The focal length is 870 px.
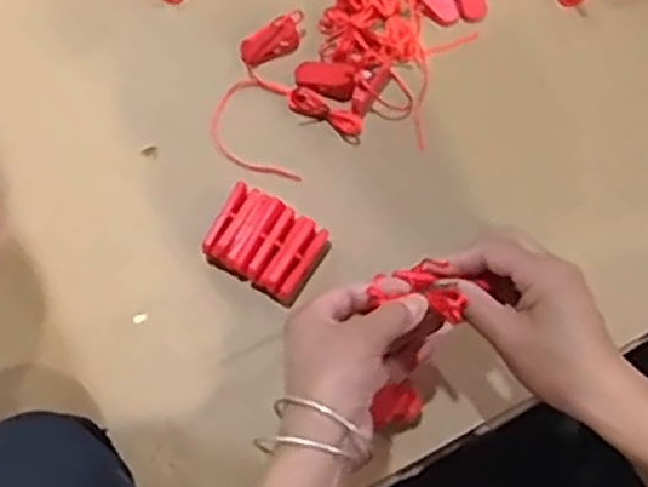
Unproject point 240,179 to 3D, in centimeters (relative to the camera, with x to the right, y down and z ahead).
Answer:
(-6.4, -4.8, 65.9)

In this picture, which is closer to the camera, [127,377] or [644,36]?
[127,377]

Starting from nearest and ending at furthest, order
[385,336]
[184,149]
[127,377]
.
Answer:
1. [385,336]
2. [127,377]
3. [184,149]

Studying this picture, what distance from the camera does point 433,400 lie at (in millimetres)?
610

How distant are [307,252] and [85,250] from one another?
0.538ft

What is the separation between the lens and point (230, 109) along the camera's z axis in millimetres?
679

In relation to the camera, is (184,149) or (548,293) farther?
(184,149)

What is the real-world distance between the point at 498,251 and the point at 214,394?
0.737 feet

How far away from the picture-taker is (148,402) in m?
0.597

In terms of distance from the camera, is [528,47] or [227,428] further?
[528,47]

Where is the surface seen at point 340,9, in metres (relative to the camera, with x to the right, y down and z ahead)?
(0.013, -0.187, 0.698)

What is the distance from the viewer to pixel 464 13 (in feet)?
2.334

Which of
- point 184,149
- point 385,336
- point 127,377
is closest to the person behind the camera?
point 385,336

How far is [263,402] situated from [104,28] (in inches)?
13.19

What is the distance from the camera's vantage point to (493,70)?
0.694 m

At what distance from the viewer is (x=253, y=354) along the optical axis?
62.0 centimetres

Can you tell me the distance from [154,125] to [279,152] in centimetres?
10.1

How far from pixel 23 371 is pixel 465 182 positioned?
35.9cm

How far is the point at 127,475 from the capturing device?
1.896 ft

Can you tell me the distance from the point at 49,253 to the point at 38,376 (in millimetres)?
90

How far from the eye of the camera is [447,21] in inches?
27.95

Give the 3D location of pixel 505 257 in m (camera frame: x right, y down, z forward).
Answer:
(0.104, 0.008, 0.511)

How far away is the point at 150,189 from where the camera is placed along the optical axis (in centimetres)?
65.7
